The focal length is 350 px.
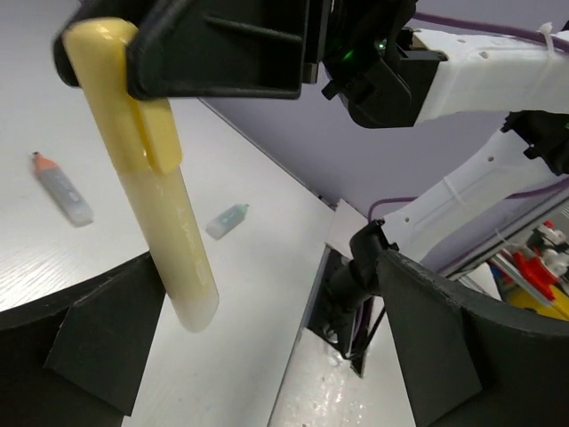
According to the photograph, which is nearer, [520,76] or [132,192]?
[132,192]

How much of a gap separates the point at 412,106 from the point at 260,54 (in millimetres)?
175

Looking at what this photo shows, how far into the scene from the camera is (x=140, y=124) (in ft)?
0.339

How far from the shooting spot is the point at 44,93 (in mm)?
471

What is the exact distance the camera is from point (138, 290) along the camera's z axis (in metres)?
0.121

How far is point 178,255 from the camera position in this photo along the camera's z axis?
128 millimetres

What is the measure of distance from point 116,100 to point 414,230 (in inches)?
16.09

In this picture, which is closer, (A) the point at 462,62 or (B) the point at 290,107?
(A) the point at 462,62

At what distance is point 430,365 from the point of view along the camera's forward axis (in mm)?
98

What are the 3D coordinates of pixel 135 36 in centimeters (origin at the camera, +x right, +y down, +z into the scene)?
(-4.0, -4.8, 9.1)

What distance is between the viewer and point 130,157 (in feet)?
0.352

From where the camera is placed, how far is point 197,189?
53.9 cm

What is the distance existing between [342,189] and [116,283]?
2.369 feet

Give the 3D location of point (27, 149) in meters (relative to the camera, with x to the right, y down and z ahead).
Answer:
(-0.303, -0.081, 0.401)

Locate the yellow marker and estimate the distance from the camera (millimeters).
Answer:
(164,223), 120 millimeters

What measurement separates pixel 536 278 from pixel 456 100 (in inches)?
51.12

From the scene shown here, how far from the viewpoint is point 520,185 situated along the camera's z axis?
37.9 centimetres

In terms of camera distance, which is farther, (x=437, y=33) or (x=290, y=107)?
(x=290, y=107)
